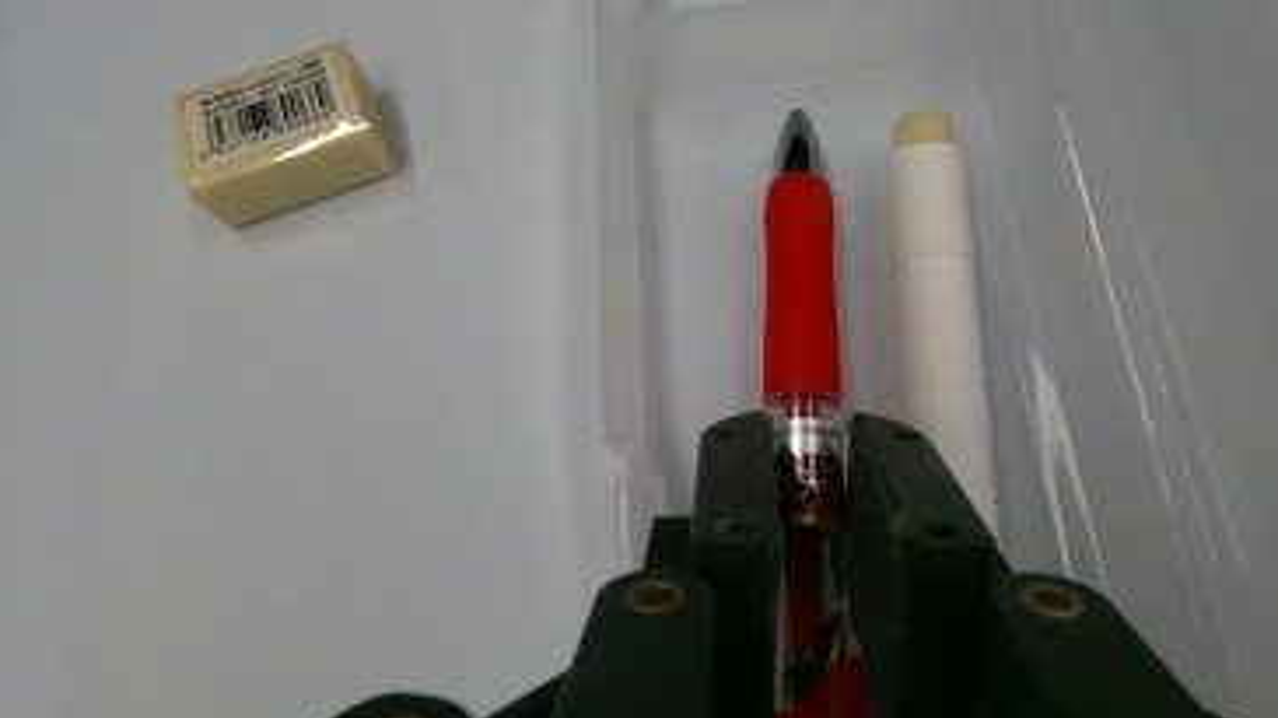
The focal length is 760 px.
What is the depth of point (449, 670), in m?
0.112
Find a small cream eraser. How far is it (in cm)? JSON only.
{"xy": [281, 131], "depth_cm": 13.2}
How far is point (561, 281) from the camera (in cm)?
13.3
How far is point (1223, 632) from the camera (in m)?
0.107
